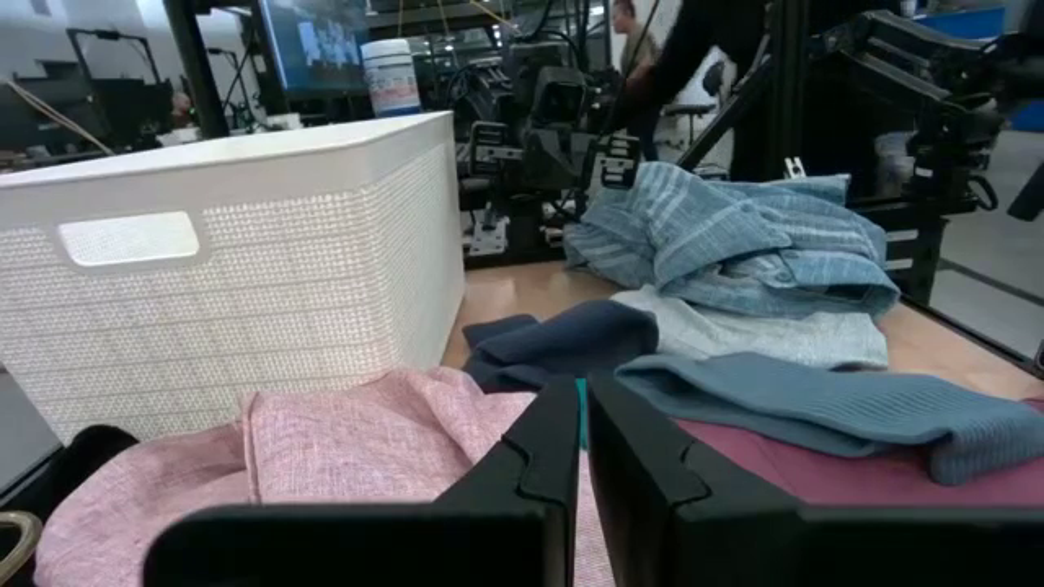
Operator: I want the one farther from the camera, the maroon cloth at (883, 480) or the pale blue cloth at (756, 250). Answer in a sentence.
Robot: Of the maroon cloth at (883, 480) and the pale blue cloth at (756, 250), the one sitting further away is the pale blue cloth.
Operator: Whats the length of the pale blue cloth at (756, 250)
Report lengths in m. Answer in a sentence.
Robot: The length of the pale blue cloth at (756, 250) is about 0.338 m.
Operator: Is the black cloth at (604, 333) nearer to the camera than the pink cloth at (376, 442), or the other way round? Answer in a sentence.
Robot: Comparing the pink cloth at (376, 442) with the black cloth at (604, 333), the nearer to the camera is the pink cloth.
